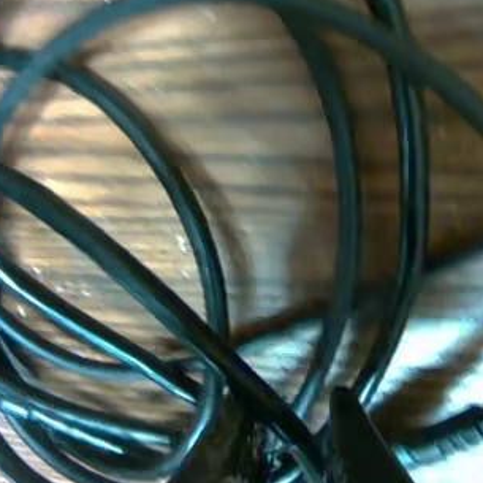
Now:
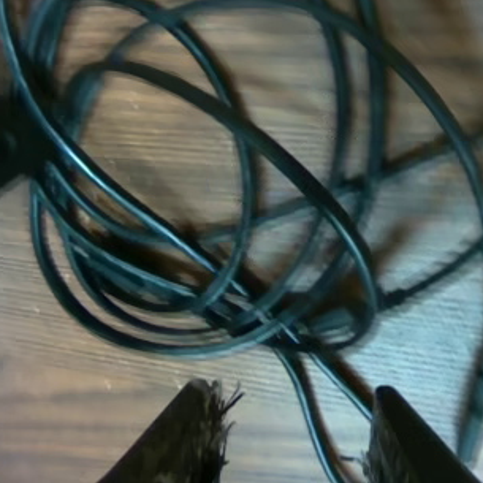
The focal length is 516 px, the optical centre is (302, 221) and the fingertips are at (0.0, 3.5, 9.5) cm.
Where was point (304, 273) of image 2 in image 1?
[315, 404]
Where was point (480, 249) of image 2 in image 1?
out of view
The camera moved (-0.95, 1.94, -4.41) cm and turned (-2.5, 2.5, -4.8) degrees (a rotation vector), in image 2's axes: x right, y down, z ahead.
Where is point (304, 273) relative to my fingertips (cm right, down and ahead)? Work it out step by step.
In image 1: (315, 404)
Lens distortion: small
With the camera's turn undone = (315, 404) rotated by (2.5, -2.5, 4.8) degrees = (278, 379)
Shift in y = 379 - 273 = 106 px
Pixels from centre = 379 - 221 = 158 px
Depth = (focal length · move down - pixels from centre · move ahead) / shift = (516 · 1.94 - 158 · (-4.41)) / 106 = (1001.04 - (-696.78)) / 106 = 1697.82 / 106 = 16.0 cm
Right of the camera = (x - centre x) · depth / focal length = (304 - 302) · 16.0 / 516 = 0.1 cm
Down from the camera = (y - centre y) · depth / focal length = (273 - 221) · 16.0 / 516 = 1.6 cm
From the fingertips = (right, down, depth) - fingertips = (0.1, 1.6, 16.0) - (0.0, 3.5, 9.5) = (0.1, -1.9, 6.5) cm
Between the fingers? no
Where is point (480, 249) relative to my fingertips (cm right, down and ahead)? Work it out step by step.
In image 1: out of view, so can't triangulate
Depth by eye ≈ 14.9 cm
Right of the camera = (x - centre x) · depth / focal length = (480 - 302) · 14.9 / 516 = 5.1 cm
Down from the camera = (y - centre y) · depth / focal length = (249 - 221) · 14.9 / 516 = 0.8 cm
From the fingertips = (right, down, depth) - fingertips = (5.1, 0.8, 14.9) - (0.0, 3.5, 9.5) = (5.1, -2.7, 5.4) cm
Between the fingers? no
